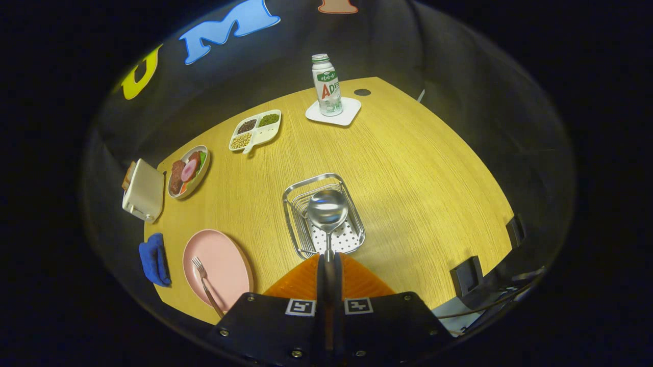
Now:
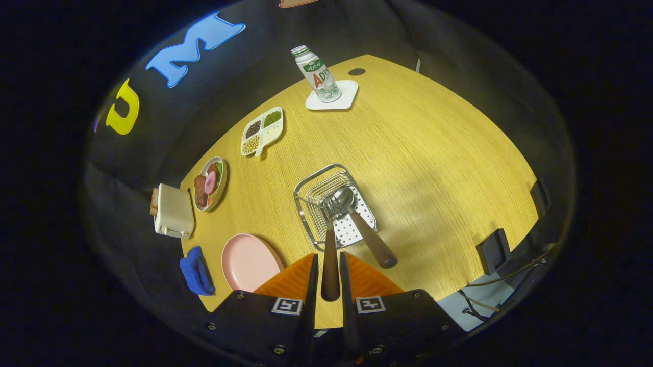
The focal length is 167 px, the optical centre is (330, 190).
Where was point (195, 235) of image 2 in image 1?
[159, 221]
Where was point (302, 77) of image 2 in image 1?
[311, 86]
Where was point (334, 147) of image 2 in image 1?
[325, 160]
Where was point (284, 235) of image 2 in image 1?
[256, 239]
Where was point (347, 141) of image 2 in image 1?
[339, 156]
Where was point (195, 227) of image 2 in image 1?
[161, 212]
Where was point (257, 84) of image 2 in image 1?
[265, 83]
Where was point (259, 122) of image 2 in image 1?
[254, 121]
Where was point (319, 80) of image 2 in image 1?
[327, 92]
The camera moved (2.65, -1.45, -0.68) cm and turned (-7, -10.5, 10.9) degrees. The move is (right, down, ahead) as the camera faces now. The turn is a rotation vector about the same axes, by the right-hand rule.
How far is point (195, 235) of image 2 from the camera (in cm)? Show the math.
In image 1: (159, 221)
Lens distortion: too large to triangulate
Estimated depth ≈ 44.2 cm
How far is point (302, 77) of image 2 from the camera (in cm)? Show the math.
In image 1: (311, 86)
Lens distortion: too large to triangulate
Estimated depth ≈ 48.4 cm
